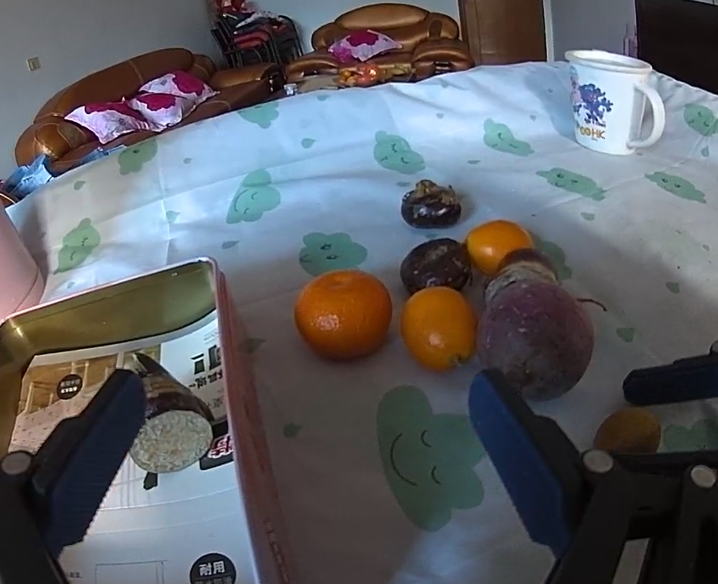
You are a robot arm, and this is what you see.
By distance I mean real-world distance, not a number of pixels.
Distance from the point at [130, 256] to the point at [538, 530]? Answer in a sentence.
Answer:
In the real scene, the point at [538, 530] and the point at [130, 256] are separated by 33.9 centimeters, point to point.
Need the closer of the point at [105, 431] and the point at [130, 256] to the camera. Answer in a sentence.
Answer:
The nearer to the camera, of the point at [105, 431] and the point at [130, 256], is the point at [105, 431].
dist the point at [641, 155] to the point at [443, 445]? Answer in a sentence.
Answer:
From the point at [641, 155] to the point at [443, 445] it is 39.3 centimeters.
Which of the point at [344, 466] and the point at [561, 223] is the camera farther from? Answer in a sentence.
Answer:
Measured from the camera, the farther of the point at [344, 466] and the point at [561, 223] is the point at [561, 223].
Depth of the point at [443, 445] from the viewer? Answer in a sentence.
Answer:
The estimated depth of the point at [443, 445] from the camera is 16.7 centimeters.
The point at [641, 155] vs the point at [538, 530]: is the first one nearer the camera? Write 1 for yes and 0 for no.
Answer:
0
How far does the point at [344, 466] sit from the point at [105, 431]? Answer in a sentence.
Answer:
A string stretched from the point at [105, 431] to the point at [344, 466] would measure 10.6 centimeters.
